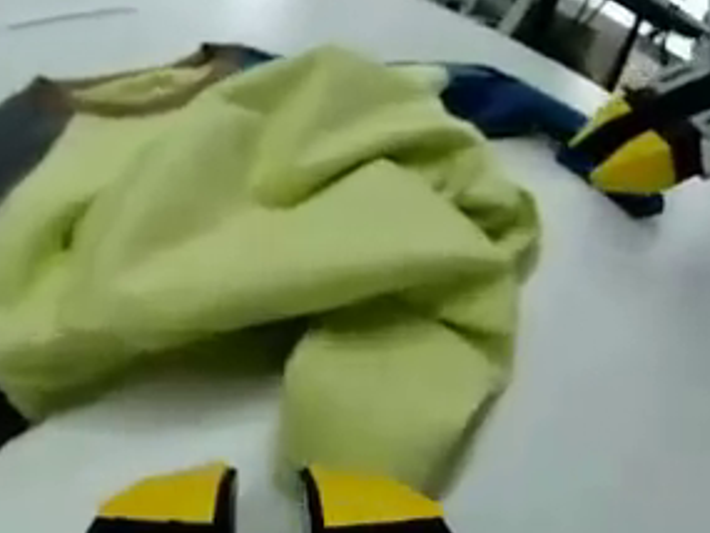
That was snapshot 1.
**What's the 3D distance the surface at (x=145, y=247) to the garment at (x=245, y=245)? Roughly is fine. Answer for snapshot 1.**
approx. 30 millimeters

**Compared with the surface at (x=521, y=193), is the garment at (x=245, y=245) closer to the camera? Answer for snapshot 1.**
yes

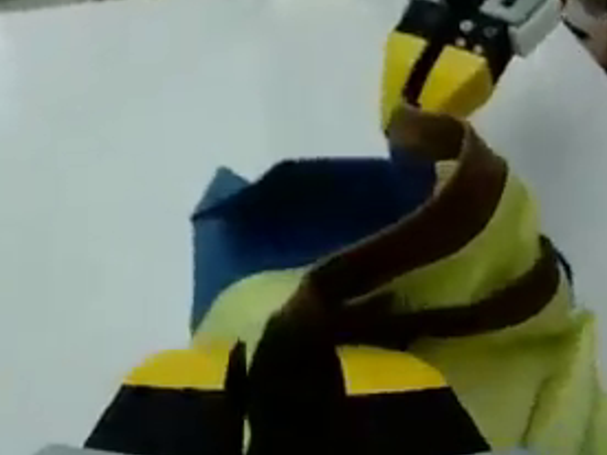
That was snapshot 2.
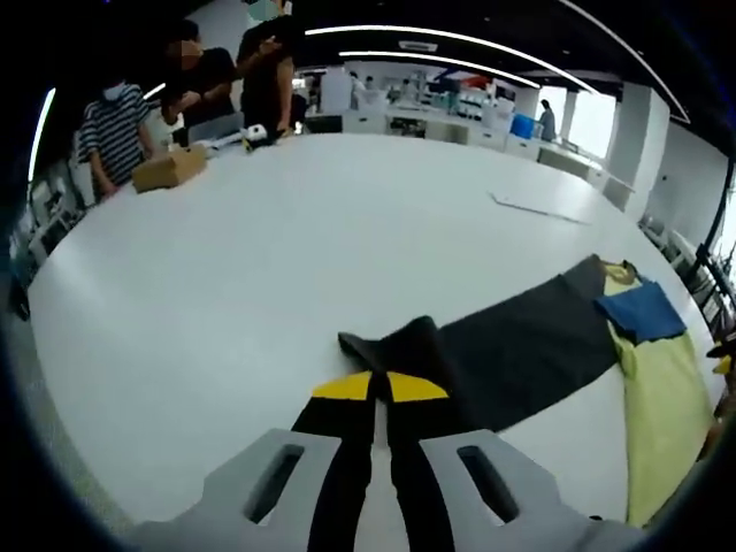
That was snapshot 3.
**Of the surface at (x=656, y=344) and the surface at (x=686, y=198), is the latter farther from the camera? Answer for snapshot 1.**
yes

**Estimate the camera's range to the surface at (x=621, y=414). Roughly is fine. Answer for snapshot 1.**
approx. 181 millimeters

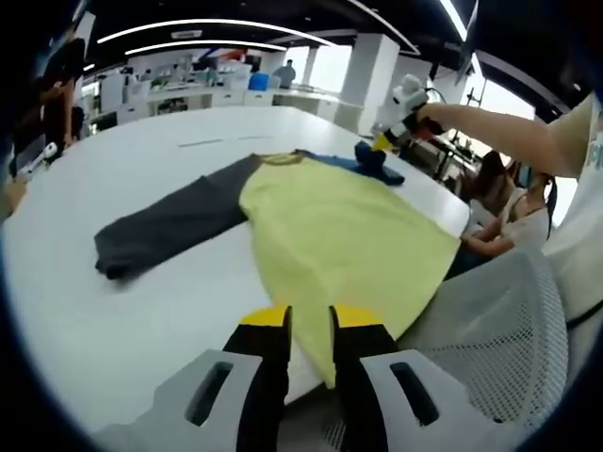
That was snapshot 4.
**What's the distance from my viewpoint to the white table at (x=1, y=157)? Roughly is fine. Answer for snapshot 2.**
approx. 302 millimeters

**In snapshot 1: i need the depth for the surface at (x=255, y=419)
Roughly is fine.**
approx. 143 millimeters

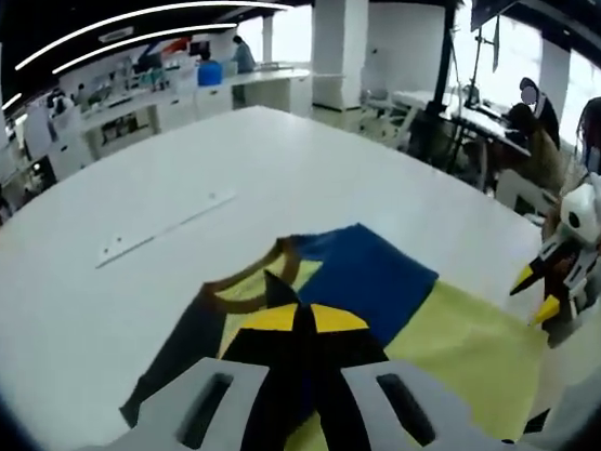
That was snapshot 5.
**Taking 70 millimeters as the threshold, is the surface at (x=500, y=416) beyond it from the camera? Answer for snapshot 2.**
yes

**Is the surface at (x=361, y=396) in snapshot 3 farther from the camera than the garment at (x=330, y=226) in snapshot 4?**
no

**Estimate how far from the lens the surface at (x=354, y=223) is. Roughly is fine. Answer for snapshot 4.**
approx. 310 millimeters

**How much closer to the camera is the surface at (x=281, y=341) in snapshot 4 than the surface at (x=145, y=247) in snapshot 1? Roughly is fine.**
68 millimeters

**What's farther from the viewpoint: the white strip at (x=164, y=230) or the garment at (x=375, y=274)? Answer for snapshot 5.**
the white strip

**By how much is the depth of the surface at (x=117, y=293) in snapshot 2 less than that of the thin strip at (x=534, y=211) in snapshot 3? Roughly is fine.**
205 millimeters

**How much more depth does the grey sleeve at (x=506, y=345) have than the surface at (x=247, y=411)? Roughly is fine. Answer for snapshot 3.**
approx. 45 millimeters

